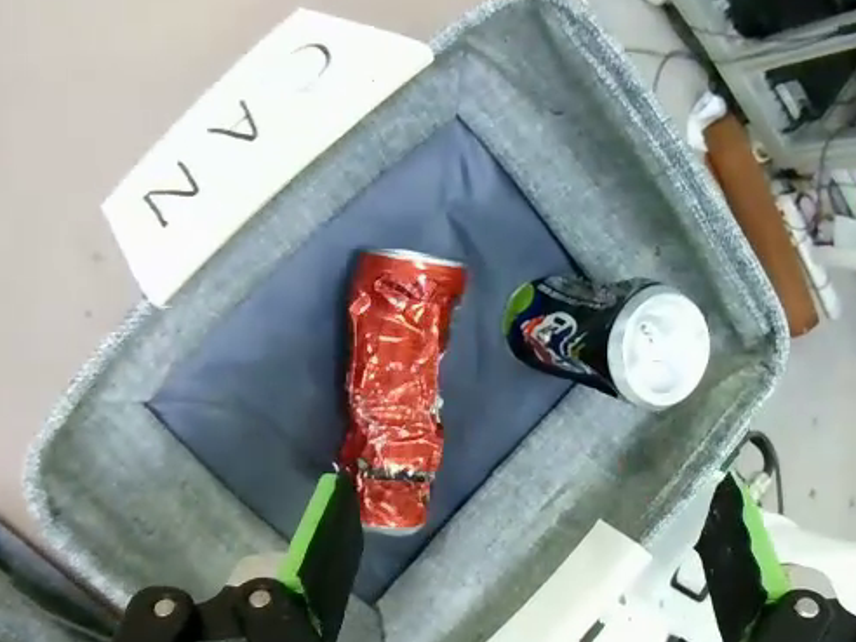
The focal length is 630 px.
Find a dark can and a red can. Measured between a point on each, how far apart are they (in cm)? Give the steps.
Dark can: at (630, 340), depth ≈ 27.6 cm
Red can: at (406, 293), depth ≈ 30.2 cm
Gap in the image plane ≈ 10.7 cm
Depth gap = 30.2 - 27.6 = 2.6 cm
Distance = √(gap in the image plane² + depth gap²) = √(10.7² + 2.6²) = 11.0 cm
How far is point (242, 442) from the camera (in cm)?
30.7
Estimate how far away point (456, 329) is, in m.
0.362
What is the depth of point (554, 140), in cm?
33.3
